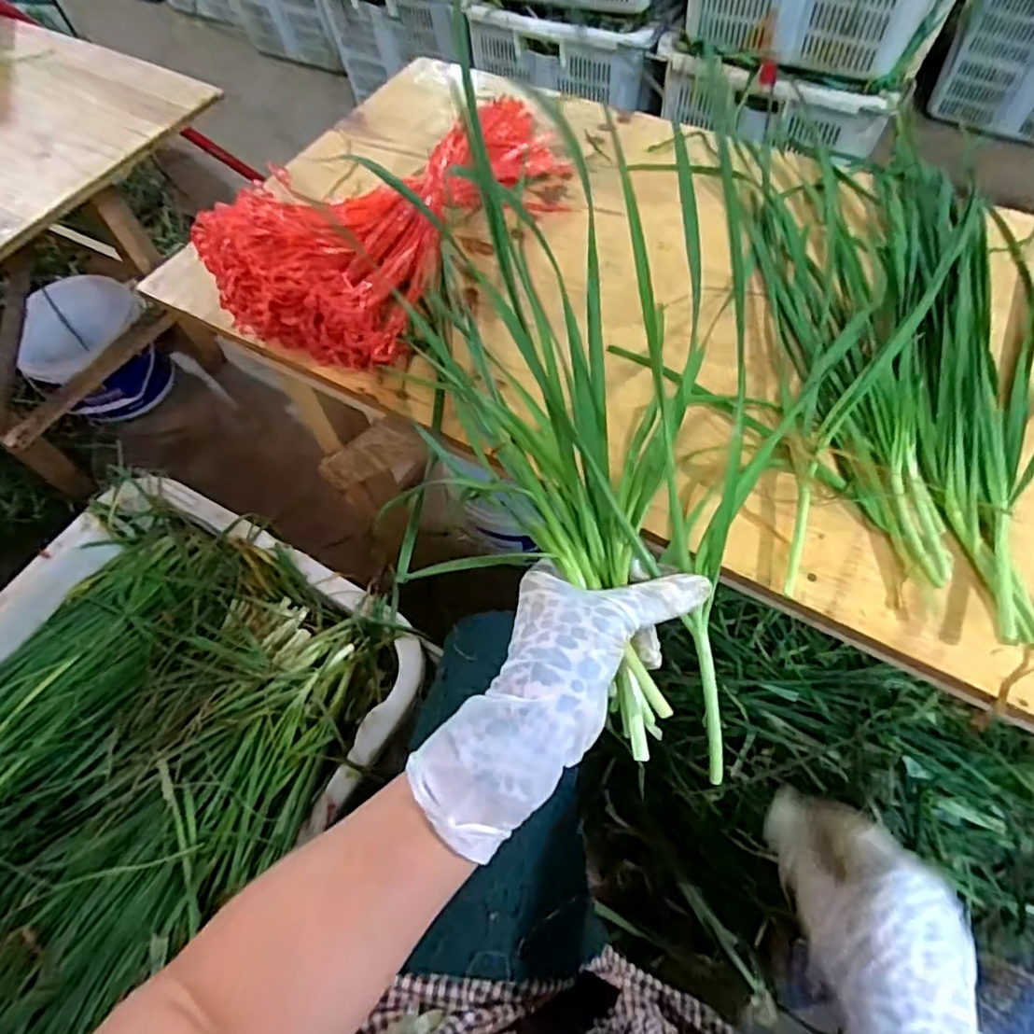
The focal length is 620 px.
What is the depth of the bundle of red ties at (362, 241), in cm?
53.9
